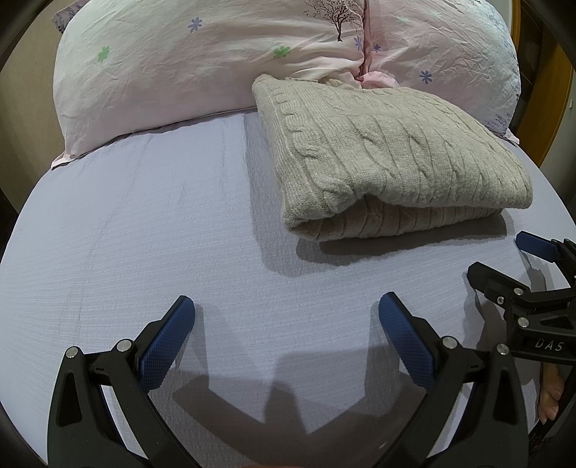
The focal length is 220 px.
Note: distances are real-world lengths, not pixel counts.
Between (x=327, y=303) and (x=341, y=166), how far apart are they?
0.070 metres

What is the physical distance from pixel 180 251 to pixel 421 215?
0.159 meters

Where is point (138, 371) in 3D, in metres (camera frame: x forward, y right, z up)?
(0.054, -0.051, -0.046)

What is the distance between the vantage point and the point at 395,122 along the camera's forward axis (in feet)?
0.340

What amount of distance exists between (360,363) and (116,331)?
0.460 feet

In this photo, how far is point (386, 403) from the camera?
80mm

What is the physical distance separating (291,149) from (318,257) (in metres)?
0.063

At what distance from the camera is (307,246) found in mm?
134

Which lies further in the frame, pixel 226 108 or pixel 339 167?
pixel 226 108

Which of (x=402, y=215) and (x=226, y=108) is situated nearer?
(x=402, y=215)

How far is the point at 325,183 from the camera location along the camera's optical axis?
0.094 m

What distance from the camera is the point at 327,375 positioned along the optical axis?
91mm

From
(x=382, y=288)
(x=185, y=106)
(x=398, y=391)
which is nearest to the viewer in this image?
(x=398, y=391)

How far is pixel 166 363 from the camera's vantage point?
0.235 feet

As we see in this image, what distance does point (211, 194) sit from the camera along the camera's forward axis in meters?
0.161

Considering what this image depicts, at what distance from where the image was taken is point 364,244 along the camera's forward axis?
13.4 centimetres

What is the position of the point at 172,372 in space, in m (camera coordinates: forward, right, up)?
(0.089, -0.059, -0.070)

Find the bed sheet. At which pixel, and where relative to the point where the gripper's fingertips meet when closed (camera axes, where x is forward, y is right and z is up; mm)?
[144,252], offset (1, -97, 25)
